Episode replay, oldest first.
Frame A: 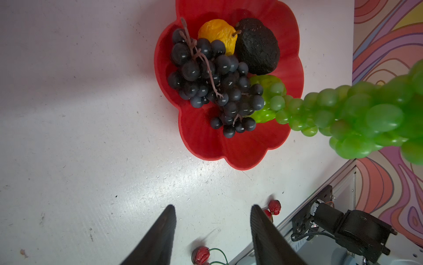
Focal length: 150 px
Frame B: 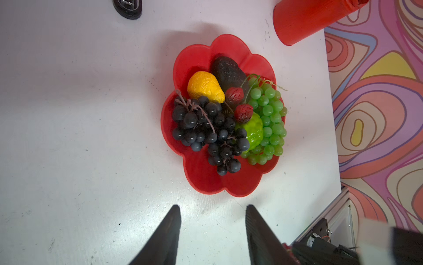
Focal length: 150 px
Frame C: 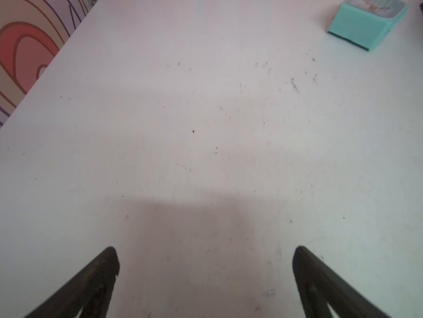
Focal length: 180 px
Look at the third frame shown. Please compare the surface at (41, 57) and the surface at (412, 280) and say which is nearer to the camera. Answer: The surface at (412, 280) is closest.
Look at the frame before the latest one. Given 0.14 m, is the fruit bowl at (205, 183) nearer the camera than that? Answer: nope
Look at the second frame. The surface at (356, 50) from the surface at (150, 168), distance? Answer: The distance is about 0.712 m.
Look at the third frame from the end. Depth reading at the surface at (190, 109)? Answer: I'd say 0.207 m.
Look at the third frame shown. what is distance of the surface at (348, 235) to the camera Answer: I'd say 0.136 m.
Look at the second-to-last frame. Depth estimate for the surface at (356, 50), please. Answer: Somewhere near 0.500 m.
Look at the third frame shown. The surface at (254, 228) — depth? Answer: Close to 0.139 m.
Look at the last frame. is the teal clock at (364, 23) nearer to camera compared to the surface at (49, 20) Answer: yep
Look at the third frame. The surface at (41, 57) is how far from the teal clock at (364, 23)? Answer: Just about 0.449 m.
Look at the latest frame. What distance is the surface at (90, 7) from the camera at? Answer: I'd say 0.350 m.
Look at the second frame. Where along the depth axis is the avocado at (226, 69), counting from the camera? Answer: Looks like 0.241 m.
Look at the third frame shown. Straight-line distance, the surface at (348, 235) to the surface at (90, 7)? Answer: Around 0.527 m, point to point.
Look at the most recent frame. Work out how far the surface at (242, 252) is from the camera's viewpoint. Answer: 0.132 m or so.
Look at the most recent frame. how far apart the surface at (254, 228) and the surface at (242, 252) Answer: ~0.018 m
